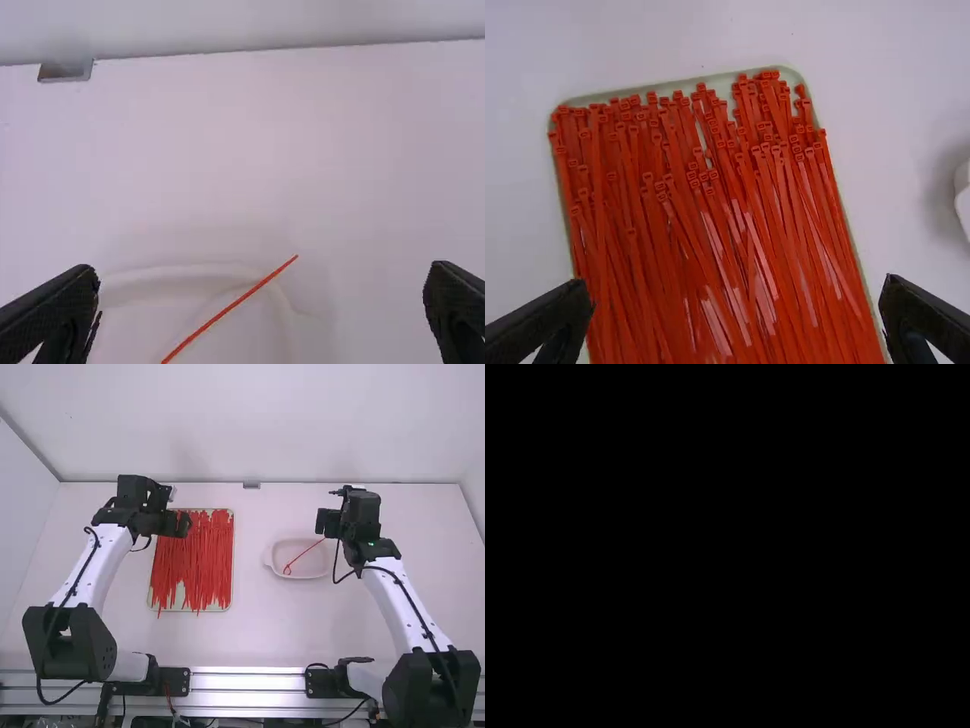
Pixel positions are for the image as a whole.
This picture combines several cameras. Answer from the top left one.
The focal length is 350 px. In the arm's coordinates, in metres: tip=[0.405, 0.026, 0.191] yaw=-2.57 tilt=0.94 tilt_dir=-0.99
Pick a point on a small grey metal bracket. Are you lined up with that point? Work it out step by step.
Small grey metal bracket: at (66, 72)
Spot straight below the gripper: (269, 319)
Offset right in the picture ≈ -0.245 m
Offset up in the picture ≈ 0.278 m
Picture right, in the arm's axes = (cos(yaw), sin(yaw)) = (cos(-2.57), sin(-2.57)) = (-0.841, -0.541)
Picture up, in the arm's axes = (-sin(yaw), cos(yaw)) = (0.541, -0.841)
Move = offset right × picture right + offset up × picture up = -0.245 × (-0.841, -0.541) + 0.278 × (0.541, -0.841) = (0.356, -0.101) m
Goal = tip + move = (0.405, 0.026) + (0.356, -0.101) = (0.761, -0.075) m
Distance to move = √(0.356² + (-0.101)²) = 0.370 m
Lined up (within 0.02 m)? 0.370 ≥ 0.02, so no
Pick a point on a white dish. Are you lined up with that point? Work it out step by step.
White dish: at (154, 281)
Spot straight below the gripper: (269, 319)
Offset right in the picture ≈ -0.094 m
Offset up in the picture ≈ 0.028 m
Picture right, in the arm's axes = (cos(yaw), sin(yaw)) = (cos(-2.57), sin(-2.57)) = (-0.841, -0.541)
Picture up, in the arm's axes = (-sin(yaw), cos(yaw)) = (0.541, -0.841)
Move = offset right × picture right + offset up × picture up = -0.094 × (-0.841, -0.541) + 0.028 × (0.541, -0.841) = (0.094, 0.027) m
Goal = tip + move = (0.405, 0.026) + (0.094, 0.027) = (0.499, 0.053) m
Distance to move = √(0.094² + 0.027²) = 0.098 m
Lined up (within 0.02 m)? 0.098 ≥ 0.02, so no
